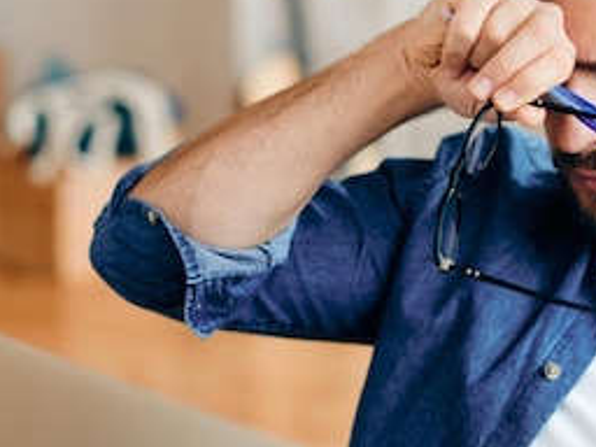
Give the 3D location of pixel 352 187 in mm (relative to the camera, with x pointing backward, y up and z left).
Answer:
(-1706, 31, -47)

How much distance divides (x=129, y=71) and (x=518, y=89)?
3.98 metres

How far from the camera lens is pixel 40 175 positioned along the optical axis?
182 inches

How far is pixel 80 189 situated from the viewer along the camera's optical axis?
458 centimetres

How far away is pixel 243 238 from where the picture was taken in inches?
63.7

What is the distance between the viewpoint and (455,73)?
1500mm

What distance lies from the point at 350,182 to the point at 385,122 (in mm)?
119

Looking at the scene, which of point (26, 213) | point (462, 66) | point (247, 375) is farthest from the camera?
point (26, 213)

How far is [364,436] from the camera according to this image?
160 cm

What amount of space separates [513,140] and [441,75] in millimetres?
213

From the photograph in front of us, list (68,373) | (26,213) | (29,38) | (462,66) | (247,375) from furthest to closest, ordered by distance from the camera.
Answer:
(29,38)
(26,213)
(247,375)
(462,66)
(68,373)

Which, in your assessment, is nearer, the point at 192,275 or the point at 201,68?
the point at 192,275

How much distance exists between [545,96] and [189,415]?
51cm

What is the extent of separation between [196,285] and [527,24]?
0.36 metres

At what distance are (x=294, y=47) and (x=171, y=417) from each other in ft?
12.5

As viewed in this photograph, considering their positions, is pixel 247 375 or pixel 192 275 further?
pixel 247 375

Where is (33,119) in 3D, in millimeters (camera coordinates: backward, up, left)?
(-4720, 247, 629)

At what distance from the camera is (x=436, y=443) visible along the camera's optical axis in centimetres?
157

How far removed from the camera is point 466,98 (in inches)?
58.6

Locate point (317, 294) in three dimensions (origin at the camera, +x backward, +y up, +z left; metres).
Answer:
(-1.67, -0.06, -0.02)

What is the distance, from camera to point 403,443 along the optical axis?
62.4 inches

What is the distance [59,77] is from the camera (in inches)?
198

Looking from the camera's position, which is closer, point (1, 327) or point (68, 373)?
point (68, 373)
